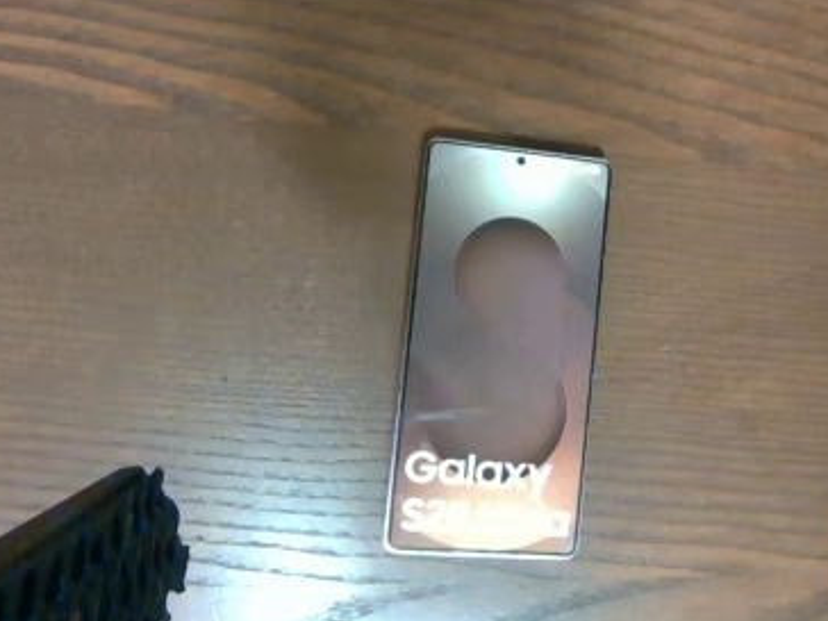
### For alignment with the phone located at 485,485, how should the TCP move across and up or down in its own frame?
left: 0.015 m and down: 0.140 m

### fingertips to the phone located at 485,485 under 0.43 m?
yes

